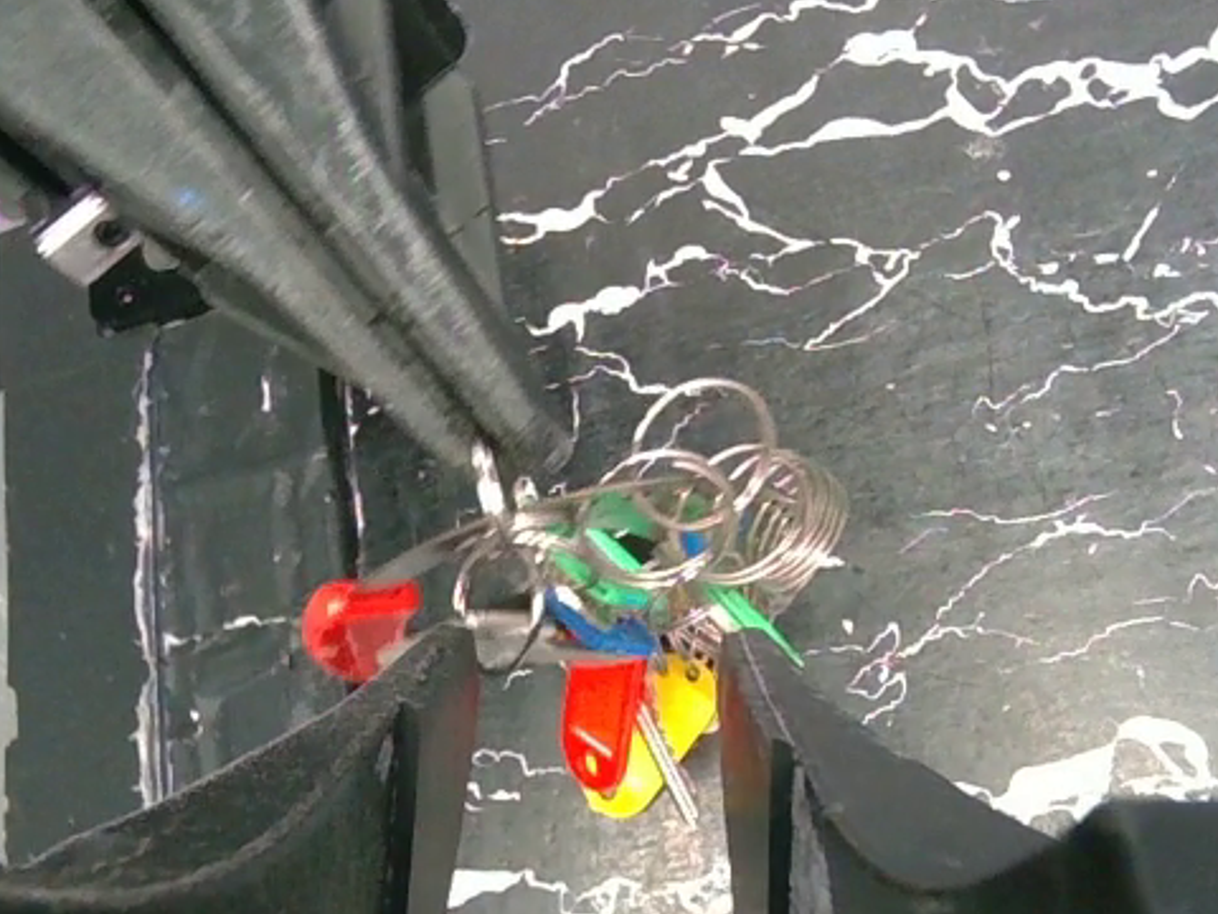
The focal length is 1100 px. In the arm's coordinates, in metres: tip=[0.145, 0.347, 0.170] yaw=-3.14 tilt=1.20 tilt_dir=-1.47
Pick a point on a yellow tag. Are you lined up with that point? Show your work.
Yellow tag: pixel (681, 686)
Where the gripper would land, going straight down: (755, 755)
Error right in the image ≈ -0.014 m
Error up in the image ≈ 0.016 m
Image right, in the arm's axes = (cos(yaw), sin(yaw)) = (cos(-3.14), sin(-3.14)) = (-1.000, -0.002)
Image up, in the arm's axes = (-sin(yaw), cos(yaw)) = (0.002, -1.000)
Move = error right * image right + error up * image up = -0.014 * (-1.000, -0.002) + 0.016 * (0.002, -1.000) = (0.014, -0.016) m
Target = tip + move = (0.145, 0.347) + (0.014, -0.016) = (0.159, 0.331) m
Distance to move = sqrt(0.014^2 + (-0.016)^2) = 0.021 m
Lined up (within 0.02 m)? 0.021 >= 0.02, so no
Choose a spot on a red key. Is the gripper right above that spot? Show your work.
Red key: pixel (597, 747)
Where the gripper would land, going straight down: (755, 755)
Error right in the image ≈ -0.030 m
Error up in the image ≈ -0.001 m
Image right, in the arm's axes = (cos(yaw), sin(yaw)) = (cos(-3.14), sin(-3.14)) = (-1.000, -0.002)
Image up, in the arm's axes = (-sin(yaw), cos(yaw)) = (0.002, -1.000)
Move = error right * image right + error up * image up = -0.030 * (-1.000, -0.002) + (-0.001) * (0.002, -1.000) = (0.030, 0.001) m
Target = tip + move = (0.145, 0.347) + (0.030, 0.001) = (0.175, 0.348) m
Distance to move = sqrt(0.030^2 + 0.001^2) = 0.030 m
Lined up (within 0.02 m)? 0.030 >= 0.02, so no
